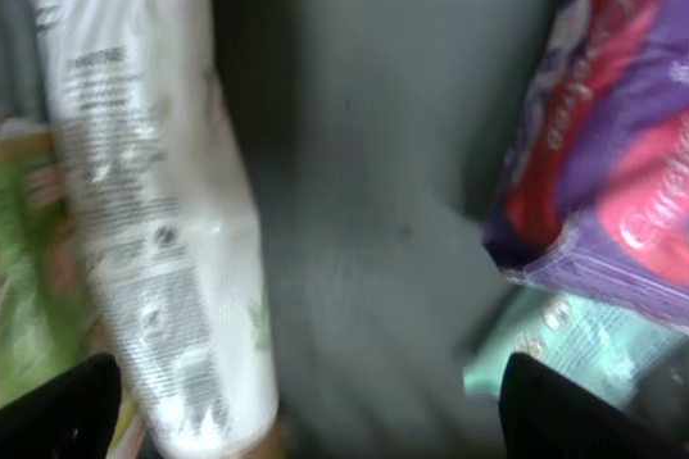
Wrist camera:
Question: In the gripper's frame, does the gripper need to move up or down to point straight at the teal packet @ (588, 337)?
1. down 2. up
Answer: 1.

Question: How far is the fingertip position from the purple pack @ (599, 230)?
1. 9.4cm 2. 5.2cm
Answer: 1.

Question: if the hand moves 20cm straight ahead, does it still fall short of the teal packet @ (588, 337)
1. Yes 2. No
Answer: 2.

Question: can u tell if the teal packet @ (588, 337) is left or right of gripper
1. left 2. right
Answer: 2.

